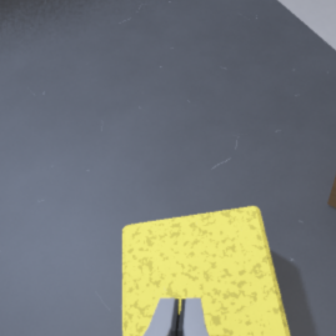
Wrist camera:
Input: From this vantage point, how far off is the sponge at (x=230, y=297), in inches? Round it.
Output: It's about 6 in away.
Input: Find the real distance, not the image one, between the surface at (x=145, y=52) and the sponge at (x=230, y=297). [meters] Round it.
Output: I'd say 0.22 m.
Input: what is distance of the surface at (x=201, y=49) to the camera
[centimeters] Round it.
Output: The surface at (x=201, y=49) sits about 32 cm away.
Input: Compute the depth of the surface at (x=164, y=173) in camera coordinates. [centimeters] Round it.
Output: The depth is 25 cm.
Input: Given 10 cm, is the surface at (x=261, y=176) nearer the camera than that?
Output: No
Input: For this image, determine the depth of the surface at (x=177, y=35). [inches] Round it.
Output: It's roughly 13 in from the lens.
